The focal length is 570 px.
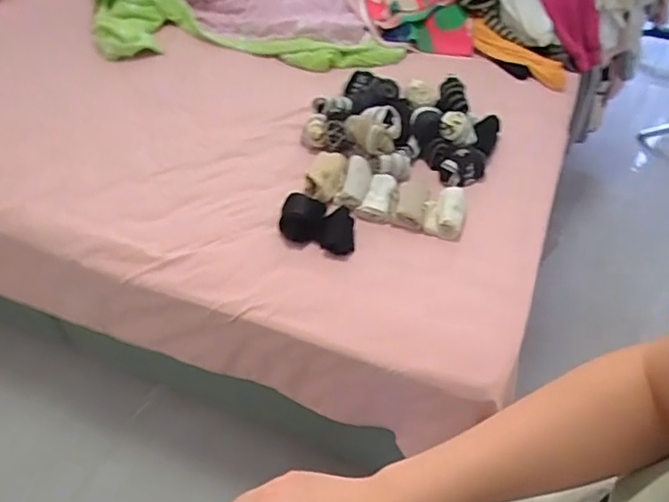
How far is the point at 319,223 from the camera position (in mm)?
1028

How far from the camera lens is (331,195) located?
3.555 ft

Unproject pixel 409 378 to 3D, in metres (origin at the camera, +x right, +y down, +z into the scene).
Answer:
(0.119, 0.203, 0.902)

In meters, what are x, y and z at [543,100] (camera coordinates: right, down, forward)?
(0.491, -0.353, 1.329)

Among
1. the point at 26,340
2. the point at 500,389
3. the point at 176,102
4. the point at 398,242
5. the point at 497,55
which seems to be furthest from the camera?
the point at 26,340

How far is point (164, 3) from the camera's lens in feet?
4.957

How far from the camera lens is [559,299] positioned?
1.925 metres

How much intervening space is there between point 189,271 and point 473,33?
0.981 m

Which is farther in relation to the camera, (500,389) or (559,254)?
(559,254)

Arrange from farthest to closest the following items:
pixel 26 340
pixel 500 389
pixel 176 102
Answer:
pixel 26 340 > pixel 176 102 > pixel 500 389

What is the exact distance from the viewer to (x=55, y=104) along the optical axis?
1.255m

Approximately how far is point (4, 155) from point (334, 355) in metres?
0.791

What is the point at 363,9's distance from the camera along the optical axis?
149.7 cm

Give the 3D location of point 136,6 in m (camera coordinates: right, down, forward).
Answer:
(-0.522, -0.644, 1.495)

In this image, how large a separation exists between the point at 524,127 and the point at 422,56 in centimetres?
34.8

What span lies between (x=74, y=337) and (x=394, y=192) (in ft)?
2.851

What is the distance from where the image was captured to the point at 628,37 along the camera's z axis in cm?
156.8

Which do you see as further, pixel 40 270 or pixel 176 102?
pixel 176 102

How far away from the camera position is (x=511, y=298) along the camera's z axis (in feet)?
3.287

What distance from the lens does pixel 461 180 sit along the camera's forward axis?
111.1cm

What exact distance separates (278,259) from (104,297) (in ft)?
1.158

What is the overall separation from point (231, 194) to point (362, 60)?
52.8cm

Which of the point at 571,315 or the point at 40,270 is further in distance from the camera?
the point at 571,315
